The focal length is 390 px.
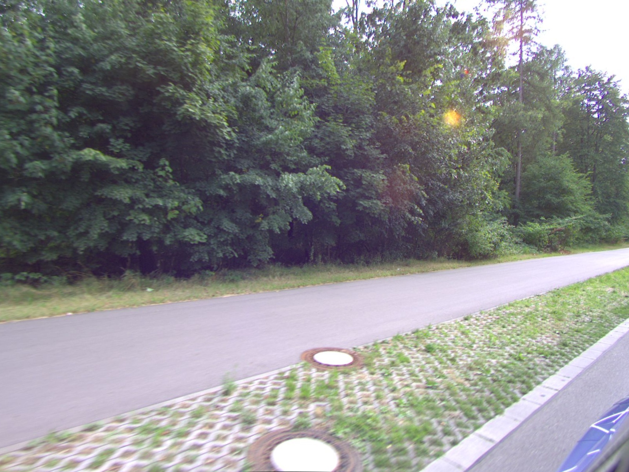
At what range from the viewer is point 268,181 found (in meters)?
10.3

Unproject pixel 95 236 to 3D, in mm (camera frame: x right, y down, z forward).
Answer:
(-5006, 10, 8604)

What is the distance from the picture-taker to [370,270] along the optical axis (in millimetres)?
12468

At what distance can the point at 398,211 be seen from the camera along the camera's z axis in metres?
14.3

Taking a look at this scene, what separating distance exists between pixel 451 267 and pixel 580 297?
226 inches

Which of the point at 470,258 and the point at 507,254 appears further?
the point at 507,254

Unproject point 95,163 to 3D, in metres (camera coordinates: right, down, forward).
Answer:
(-5.01, -1.60, 8.60)

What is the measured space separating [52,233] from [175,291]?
9.59 ft

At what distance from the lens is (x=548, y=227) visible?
28019 millimetres

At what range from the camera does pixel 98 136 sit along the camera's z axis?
10148mm

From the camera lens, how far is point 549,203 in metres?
32.6

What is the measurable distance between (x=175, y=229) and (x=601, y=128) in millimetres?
50187

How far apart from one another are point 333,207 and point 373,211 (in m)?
1.49

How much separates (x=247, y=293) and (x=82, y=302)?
3125 millimetres

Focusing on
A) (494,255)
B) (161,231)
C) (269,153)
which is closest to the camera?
(161,231)

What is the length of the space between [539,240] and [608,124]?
92.8 feet

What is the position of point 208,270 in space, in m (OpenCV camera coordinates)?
(-3.03, 0.93, 10.96)

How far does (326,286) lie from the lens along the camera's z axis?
31.5 ft

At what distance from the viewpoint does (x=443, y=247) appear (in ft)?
58.8

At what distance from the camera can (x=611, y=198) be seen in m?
44.0

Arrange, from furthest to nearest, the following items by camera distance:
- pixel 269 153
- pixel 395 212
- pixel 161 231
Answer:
1. pixel 395 212
2. pixel 269 153
3. pixel 161 231

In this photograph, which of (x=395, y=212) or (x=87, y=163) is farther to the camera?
(x=395, y=212)

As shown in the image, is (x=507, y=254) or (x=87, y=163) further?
(x=507, y=254)
